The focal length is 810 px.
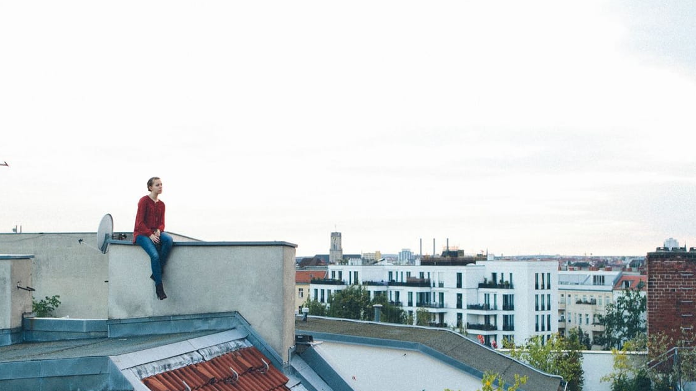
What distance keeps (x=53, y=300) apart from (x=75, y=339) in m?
17.2

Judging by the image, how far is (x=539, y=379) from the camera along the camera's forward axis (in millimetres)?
15563

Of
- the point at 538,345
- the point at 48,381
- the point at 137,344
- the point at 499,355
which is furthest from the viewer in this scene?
the point at 538,345

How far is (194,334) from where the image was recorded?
310 inches

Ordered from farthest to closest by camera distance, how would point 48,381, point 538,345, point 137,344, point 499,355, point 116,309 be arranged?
point 538,345
point 499,355
point 116,309
point 137,344
point 48,381

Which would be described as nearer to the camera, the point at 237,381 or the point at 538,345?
the point at 237,381

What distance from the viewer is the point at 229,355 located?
763cm

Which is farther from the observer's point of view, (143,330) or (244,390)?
(143,330)

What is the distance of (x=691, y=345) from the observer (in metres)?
16.7

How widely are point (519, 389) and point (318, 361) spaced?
5807 mm

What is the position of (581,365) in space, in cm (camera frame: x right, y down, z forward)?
(569, 415, 1938)

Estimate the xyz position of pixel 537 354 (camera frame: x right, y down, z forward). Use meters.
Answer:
(4.88, 4.10, 20.52)

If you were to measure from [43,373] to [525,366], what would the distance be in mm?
12154

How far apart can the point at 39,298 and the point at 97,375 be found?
74.8ft

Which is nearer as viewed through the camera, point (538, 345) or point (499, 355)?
point (499, 355)

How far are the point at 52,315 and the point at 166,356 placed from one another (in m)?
20.9

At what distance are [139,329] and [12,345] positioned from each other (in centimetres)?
230

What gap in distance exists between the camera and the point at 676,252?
56.7ft

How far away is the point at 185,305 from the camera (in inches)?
335

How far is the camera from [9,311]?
1026 centimetres

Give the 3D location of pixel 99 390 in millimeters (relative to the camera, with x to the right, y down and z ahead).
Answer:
(-1888, 1485, 6112)

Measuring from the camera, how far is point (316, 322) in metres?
16.7

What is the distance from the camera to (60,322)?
398 inches
